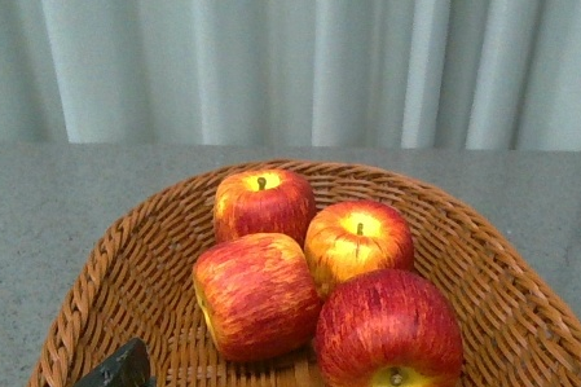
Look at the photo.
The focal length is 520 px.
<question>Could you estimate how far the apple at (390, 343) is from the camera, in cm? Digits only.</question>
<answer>22.0</answer>
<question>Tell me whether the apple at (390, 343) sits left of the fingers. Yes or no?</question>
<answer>No</answer>
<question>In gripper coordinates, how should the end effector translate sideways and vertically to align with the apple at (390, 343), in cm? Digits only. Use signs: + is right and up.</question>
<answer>(2.5, -8.1)</answer>
